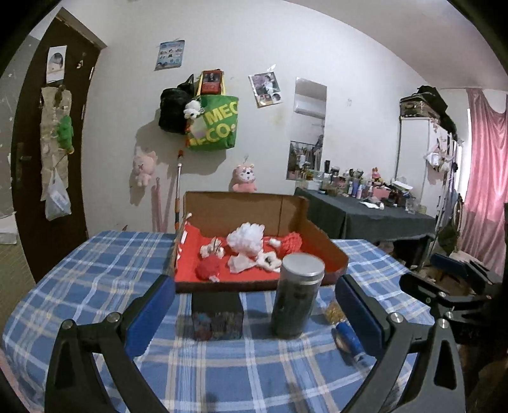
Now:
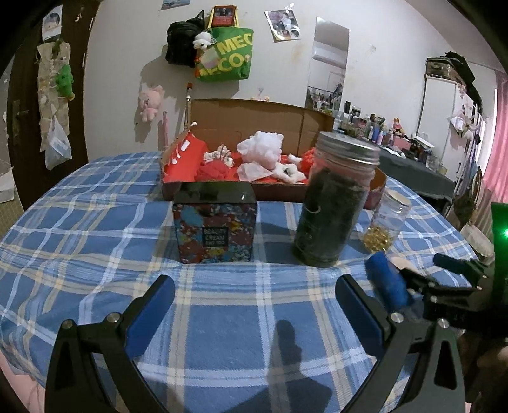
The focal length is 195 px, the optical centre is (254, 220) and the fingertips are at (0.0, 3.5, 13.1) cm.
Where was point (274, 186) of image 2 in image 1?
[256, 283]
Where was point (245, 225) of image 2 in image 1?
[236, 321]
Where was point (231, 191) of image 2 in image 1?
[227, 303]
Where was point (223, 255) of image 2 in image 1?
[223, 336]
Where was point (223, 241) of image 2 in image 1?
[223, 328]
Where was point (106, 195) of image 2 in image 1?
[125, 282]
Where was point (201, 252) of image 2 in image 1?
[208, 334]
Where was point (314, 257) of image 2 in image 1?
[284, 333]
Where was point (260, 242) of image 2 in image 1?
[247, 324]
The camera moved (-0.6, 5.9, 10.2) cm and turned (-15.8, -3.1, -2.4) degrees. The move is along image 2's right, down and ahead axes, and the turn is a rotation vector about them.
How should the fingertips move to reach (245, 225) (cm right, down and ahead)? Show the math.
Same point in image 1: (236, 321)
Lens distortion: too large to triangulate
Depth by eye ≈ 16.2 cm
Right of the camera = (x - centre x) × depth / focal length = (245 - 254) × 16.2 / 195 = -0.7 cm
Down from the camera = (y - centre y) × depth / focal length = (225 - 220) × 16.2 / 195 = 0.4 cm
Offset = (right, down, depth) - fingertips = (-0.7, 0.4, 16.2) - (0.0, 3.5, 13.1) = (-0.7, -3.1, 3.1) cm
Between the fingers? no
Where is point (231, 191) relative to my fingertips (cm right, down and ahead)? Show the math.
Same point in image 1: (227, 303)
Lens distortion: too large to triangulate
Depth by eye ≈ 16.4 cm
Right of the camera = (x - centre x) × depth / focal length = (231 - 254) × 16.4 / 195 = -1.9 cm
Down from the camera = (y - centre y) × depth / focal length = (191 - 220) × 16.4 / 195 = -2.4 cm
Offset = (right, down, depth) - fingertips = (-1.9, -2.4, 16.4) - (0.0, 3.5, 13.1) = (-1.9, -5.9, 3.3) cm
Between the fingers? no
